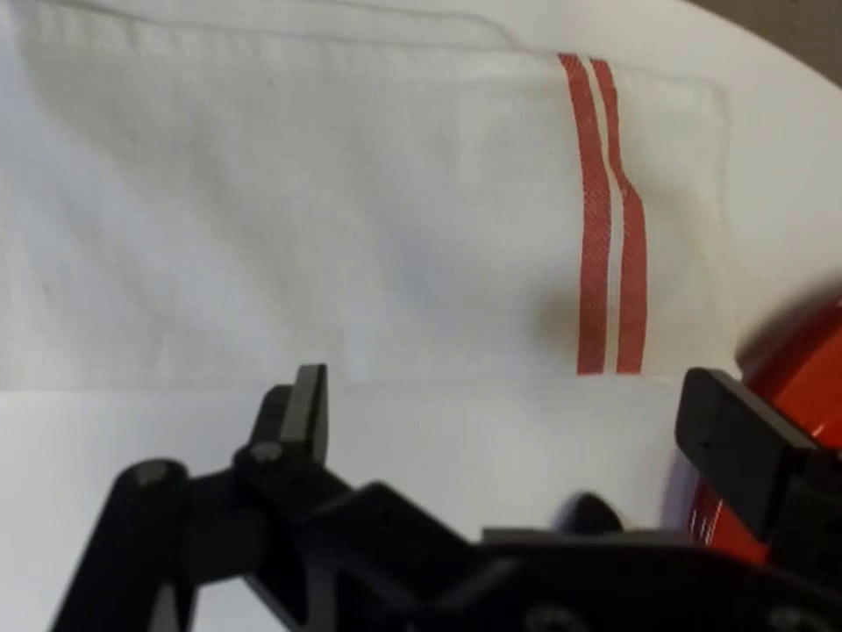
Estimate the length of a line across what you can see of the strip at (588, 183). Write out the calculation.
True size ≈ 12.8 cm
Edges: (581, 62), (599, 372)
Size in the image = √((599 - 581)² + (372 - 62)²) = 311 px
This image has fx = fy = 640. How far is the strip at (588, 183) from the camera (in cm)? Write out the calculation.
Distance from the camera = focal length · true size / size in the image = 640 · 12.8 / 311 = 26.3 cm
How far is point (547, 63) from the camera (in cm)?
25.9
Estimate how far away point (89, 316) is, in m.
0.231
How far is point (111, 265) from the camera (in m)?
0.231
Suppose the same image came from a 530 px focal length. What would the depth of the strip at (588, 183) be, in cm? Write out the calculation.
Distance from the camera = focal length · true size / size in the image = 530 · 12.8 / 311 = 21.8 cm
